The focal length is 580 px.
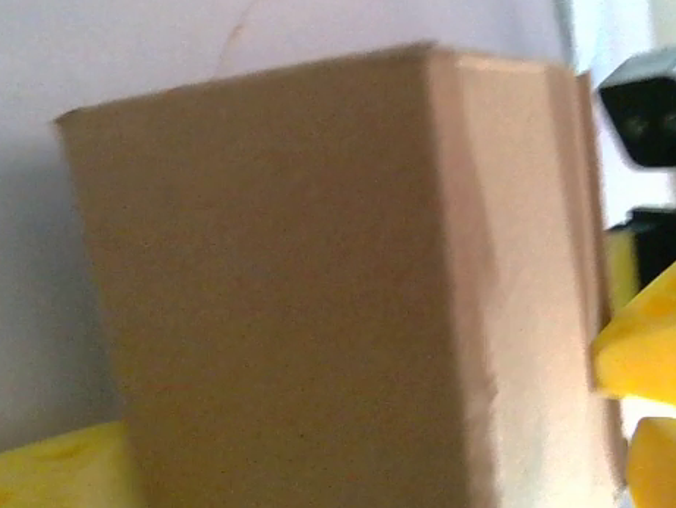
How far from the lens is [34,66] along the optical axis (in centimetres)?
9.6

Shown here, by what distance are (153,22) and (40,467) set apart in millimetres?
81

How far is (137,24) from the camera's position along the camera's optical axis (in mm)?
111

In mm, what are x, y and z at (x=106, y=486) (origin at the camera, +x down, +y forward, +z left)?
(32, 84, 32)

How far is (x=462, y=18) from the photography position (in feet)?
0.711

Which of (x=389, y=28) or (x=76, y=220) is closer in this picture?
(x=76, y=220)

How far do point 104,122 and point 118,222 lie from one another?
0.013 metres

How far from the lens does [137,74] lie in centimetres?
11.1

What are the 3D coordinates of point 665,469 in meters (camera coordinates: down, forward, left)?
(0.031, 0.080, -0.047)

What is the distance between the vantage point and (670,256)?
224mm

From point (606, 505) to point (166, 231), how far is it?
0.173 meters

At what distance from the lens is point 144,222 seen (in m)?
0.074

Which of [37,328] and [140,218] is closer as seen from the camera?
[140,218]

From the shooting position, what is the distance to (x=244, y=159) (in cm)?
6.9

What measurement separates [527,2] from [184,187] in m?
0.255

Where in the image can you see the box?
(336,323)

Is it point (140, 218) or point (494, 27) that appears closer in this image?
point (140, 218)

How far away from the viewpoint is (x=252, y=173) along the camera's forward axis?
69 mm
